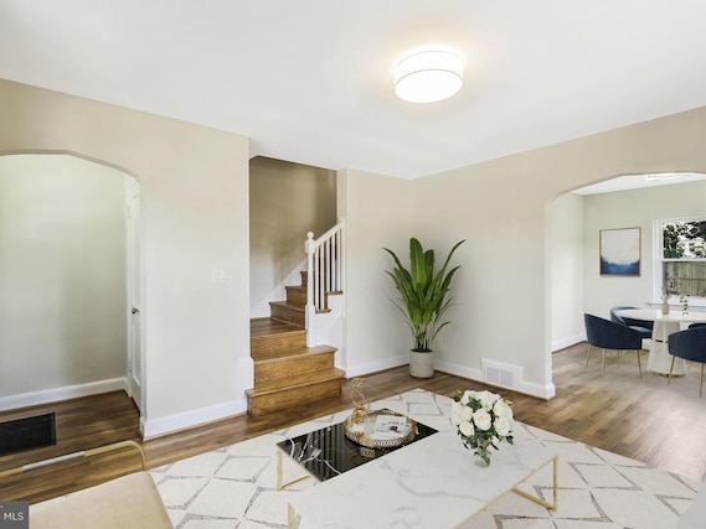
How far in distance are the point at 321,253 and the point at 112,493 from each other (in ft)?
10.2

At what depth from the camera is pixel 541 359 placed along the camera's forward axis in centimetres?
374

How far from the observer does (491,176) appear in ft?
13.6

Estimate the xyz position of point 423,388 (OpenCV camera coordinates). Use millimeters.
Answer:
(771, 1360, 4031)

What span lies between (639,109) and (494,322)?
7.65ft

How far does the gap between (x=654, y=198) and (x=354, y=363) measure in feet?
16.9

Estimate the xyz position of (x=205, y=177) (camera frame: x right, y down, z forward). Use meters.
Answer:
(-1.25, -0.74, 3.05)

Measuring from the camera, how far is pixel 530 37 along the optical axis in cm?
191

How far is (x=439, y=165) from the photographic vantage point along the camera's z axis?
437cm

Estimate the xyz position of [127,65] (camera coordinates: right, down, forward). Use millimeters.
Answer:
(-1346, -1190, 2124)

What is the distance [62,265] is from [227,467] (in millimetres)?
2673

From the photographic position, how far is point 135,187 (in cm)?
332

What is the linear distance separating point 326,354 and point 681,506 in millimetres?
2752

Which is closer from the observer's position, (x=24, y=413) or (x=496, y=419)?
(x=496, y=419)

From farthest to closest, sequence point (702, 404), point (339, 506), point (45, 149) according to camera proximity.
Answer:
point (702, 404), point (45, 149), point (339, 506)

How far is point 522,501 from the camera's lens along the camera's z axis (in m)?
2.13

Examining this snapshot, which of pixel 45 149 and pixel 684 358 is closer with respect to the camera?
pixel 45 149

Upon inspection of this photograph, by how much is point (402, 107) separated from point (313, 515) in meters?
2.60

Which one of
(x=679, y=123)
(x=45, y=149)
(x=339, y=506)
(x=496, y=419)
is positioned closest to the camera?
(x=339, y=506)

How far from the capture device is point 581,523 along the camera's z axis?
195 centimetres

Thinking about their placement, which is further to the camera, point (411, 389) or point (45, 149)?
point (411, 389)

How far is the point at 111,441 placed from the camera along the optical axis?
2.70 meters

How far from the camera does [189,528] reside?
183 centimetres
